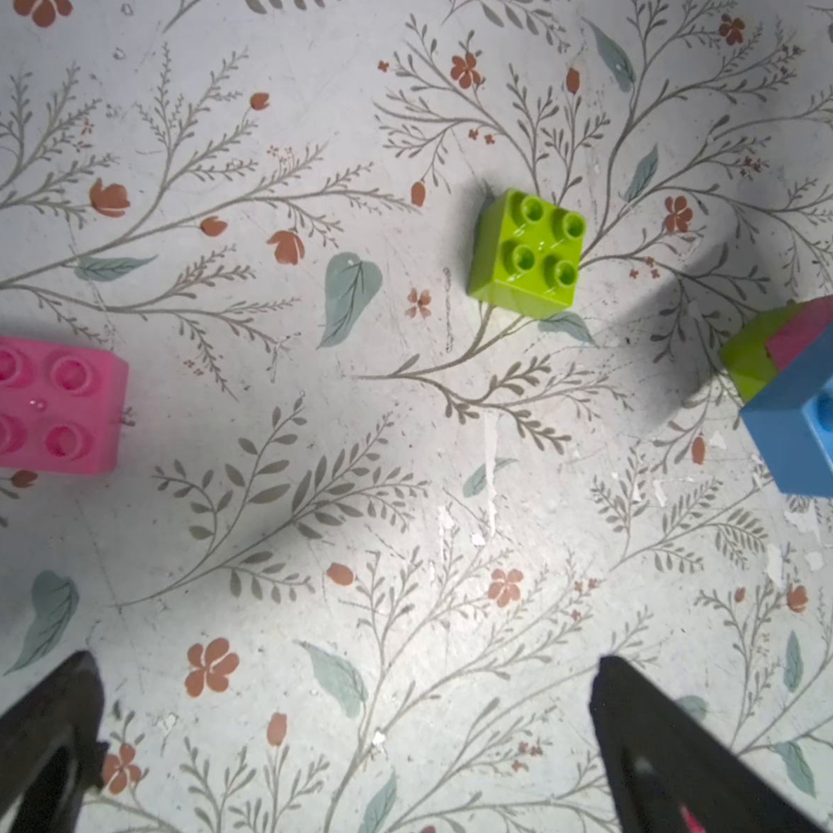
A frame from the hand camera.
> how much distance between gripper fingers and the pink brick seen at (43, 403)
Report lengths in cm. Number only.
10.3
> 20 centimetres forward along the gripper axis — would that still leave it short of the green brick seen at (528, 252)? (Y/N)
N
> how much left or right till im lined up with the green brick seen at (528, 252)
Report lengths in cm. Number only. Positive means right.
5.5
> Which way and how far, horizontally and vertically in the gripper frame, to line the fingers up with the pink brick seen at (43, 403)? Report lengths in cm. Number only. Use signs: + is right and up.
(-8.3, 3.4)
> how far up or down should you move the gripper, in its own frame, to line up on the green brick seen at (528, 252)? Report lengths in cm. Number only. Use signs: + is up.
6.2
